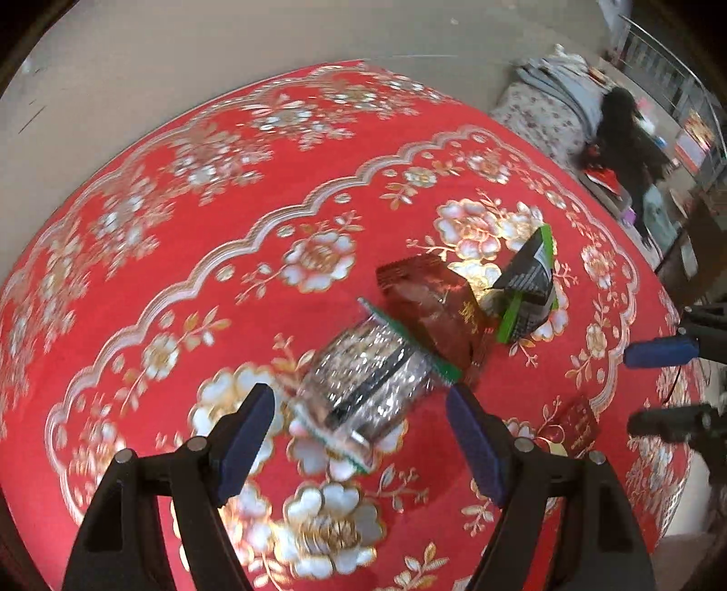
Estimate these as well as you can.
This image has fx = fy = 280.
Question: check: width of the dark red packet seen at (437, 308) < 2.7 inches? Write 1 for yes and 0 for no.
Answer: 1

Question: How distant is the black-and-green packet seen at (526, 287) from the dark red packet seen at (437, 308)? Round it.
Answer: approximately 2 inches

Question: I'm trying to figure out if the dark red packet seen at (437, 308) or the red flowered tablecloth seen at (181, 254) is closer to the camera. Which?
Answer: the dark red packet

